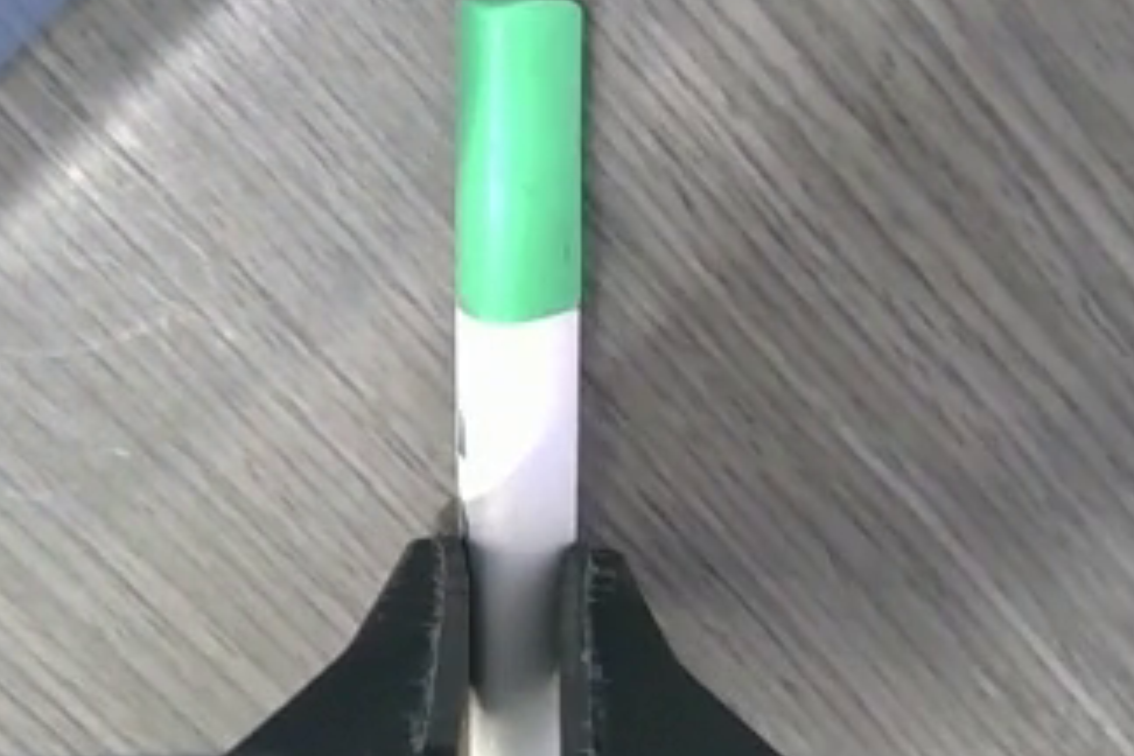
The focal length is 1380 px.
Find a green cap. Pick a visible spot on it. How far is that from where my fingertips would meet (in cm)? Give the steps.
Where the fingertips would meet: at (525, 577), depth ≈ 14.9 cm
Green cap: at (519, 211), depth ≈ 13.3 cm
Ahead = object depth - fingertip depth = 13.3 - 14.9 = -1.6 cm
Right of the fingertips ≈ 0.0 cm
Down from the fingertips ≈ -3.7 cm
Straight-line distance = √(ahead² + right² + down²) = √((-1.6)² + 0.0² + (-3.7)²) = 4.0 cm
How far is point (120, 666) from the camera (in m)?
0.161
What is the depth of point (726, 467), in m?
0.147
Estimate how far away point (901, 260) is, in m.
0.139
